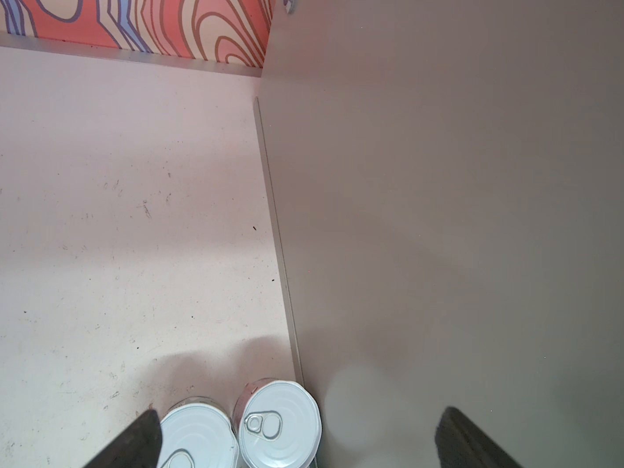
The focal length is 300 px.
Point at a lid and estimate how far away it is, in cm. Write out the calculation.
Pixel: (279, 436)
Endpoints: (242, 418), (318, 443)
Size in pixels = √((318 - 242)² + (443 - 418)²) = 80 px
Physical size ≈ 7.2 cm
Distance = focal length × physical size / size in pixels = 300 × 7.2 / 80 = 27.0 cm
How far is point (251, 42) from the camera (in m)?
0.450
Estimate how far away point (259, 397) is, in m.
0.264
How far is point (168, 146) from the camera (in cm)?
37.9
